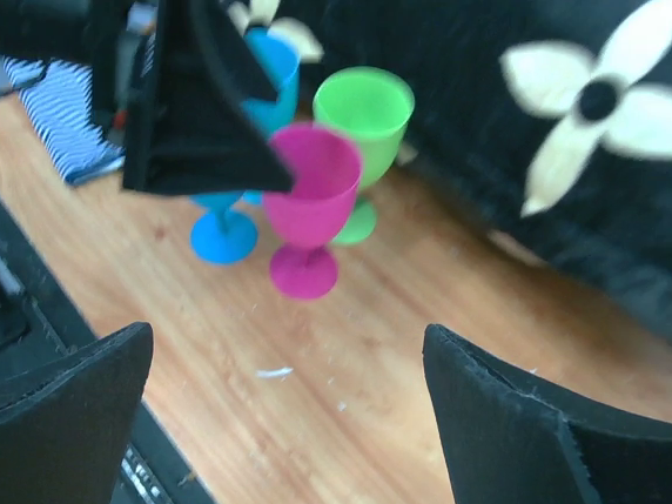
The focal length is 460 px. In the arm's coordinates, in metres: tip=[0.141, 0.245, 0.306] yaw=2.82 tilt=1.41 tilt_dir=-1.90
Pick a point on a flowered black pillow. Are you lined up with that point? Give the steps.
Flowered black pillow: pixel (550, 98)
Going straight down, the gripper lands at: (286, 470)
Error right in the image ≈ 0.203 m
Error up in the image ≈ 0.248 m
Image right, in the arm's axes = (cos(yaw), sin(yaw)) = (cos(2.82), sin(2.82)) = (-0.949, 0.316)
Image up, in the arm's axes = (-sin(yaw), cos(yaw)) = (-0.316, -0.949)
Move = error right × image right + error up × image up = 0.203 × (-0.949, 0.316) + 0.248 × (-0.316, -0.949) = (-0.271, -0.171) m
Target = tip + move = (0.141, 0.245) + (-0.271, -0.171) = (-0.130, 0.074) m
Distance to move = √((-0.271)² + (-0.171)²) = 0.320 m
Lined up (within 0.02 m)? 0.320 ≥ 0.02, so no
